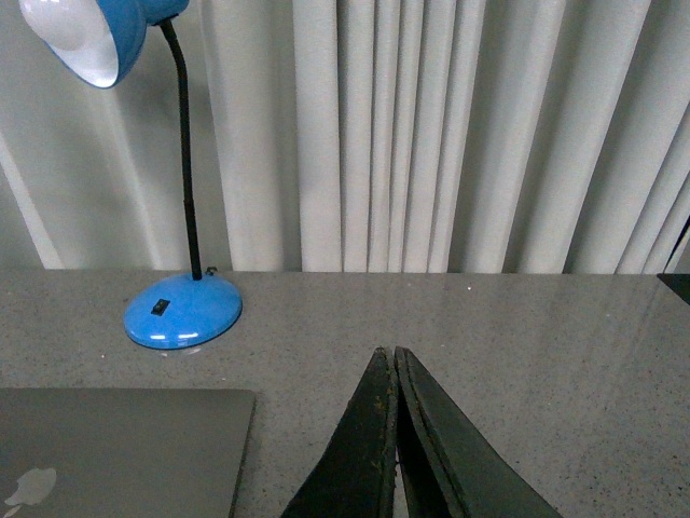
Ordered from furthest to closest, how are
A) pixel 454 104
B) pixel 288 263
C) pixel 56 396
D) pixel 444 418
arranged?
pixel 288 263
pixel 454 104
pixel 56 396
pixel 444 418

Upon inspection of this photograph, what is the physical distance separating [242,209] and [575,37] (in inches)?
18.05

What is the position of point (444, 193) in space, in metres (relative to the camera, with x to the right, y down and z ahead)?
(0.129, -0.092, 0.560)

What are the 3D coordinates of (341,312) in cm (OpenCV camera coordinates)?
(-0.6, 6.1, 54.4)

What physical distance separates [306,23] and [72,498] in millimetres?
479

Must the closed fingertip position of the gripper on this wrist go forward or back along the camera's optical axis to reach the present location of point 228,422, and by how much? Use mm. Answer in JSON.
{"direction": "forward", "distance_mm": 286}

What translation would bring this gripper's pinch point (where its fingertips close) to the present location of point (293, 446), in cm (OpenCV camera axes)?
(-5.3, 13.7, 27.5)

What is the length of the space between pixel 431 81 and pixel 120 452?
0.480 meters

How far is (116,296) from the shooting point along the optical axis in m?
0.572

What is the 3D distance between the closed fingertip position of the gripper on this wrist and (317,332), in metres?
0.416

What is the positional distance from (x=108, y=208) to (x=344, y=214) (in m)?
0.347

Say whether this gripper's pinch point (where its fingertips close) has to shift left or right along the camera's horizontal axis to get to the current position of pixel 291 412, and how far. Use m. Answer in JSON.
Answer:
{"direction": "left", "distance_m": 0.059}

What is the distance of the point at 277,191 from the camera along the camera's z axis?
0.583 metres

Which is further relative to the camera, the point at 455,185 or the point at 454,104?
the point at 455,185

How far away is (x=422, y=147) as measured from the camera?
525mm

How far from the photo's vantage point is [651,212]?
0.582 meters

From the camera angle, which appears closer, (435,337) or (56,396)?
(56,396)

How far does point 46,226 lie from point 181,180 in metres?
0.203

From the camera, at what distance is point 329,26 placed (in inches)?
17.40

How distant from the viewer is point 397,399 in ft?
0.280

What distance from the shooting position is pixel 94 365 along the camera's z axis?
18.05 inches

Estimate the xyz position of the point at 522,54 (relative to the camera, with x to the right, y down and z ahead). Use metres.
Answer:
(0.200, -0.238, 0.483)

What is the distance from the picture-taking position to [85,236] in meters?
0.624

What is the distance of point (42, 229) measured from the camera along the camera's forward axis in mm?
590

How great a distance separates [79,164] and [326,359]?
42.6 cm

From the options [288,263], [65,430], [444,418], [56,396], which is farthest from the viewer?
[288,263]

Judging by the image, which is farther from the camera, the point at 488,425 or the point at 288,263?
the point at 288,263
